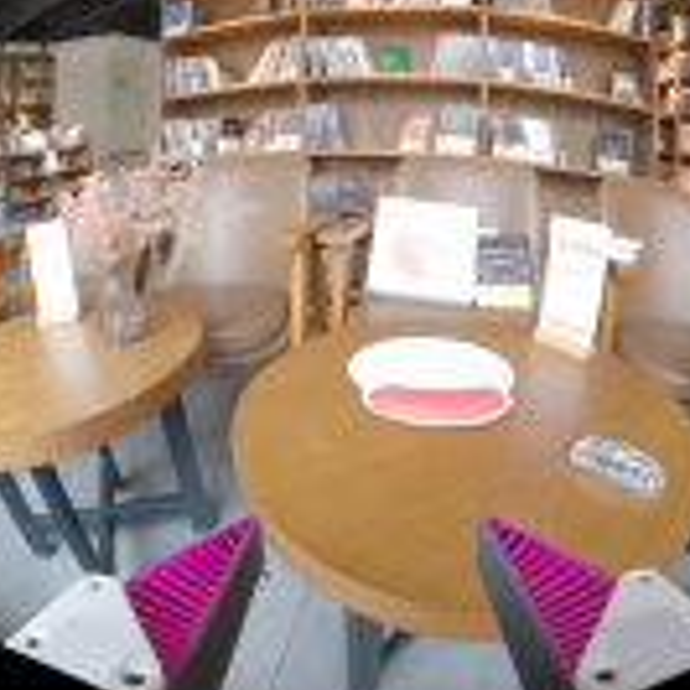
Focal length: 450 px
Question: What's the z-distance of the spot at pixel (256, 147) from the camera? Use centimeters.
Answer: around 234.0 centimeters

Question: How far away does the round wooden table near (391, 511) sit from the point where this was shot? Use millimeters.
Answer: around 397 millimeters

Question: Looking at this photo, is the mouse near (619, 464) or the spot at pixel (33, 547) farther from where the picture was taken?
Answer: the spot at pixel (33, 547)

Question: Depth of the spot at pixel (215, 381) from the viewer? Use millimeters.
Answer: around 1715 millimeters

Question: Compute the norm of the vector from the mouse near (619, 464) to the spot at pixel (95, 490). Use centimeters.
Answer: around 128.9 centimeters

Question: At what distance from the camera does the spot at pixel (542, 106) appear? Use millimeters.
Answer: around 1999 millimeters

